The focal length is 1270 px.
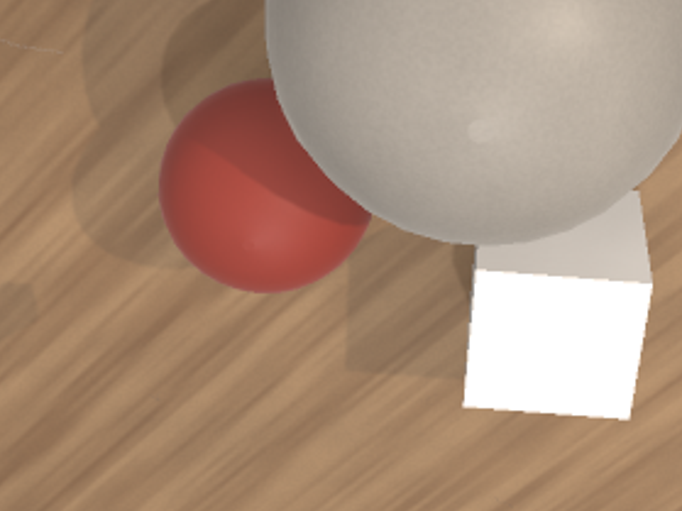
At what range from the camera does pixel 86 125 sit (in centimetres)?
26.1

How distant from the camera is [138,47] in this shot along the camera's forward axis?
25.0 centimetres

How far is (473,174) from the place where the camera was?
0.176m

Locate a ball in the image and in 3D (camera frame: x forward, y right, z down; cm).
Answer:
[487, 23], at (16.5, 1.9, -3.1)

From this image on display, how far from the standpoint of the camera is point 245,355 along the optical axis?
0.951ft

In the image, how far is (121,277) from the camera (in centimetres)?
28.1

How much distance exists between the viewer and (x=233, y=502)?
0.316 m

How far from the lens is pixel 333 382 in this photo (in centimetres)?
29.1

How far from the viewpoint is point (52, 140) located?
0.264 m

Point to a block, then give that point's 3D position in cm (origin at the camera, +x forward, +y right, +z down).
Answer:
[561, 319], at (23.4, 4.0, 1.2)
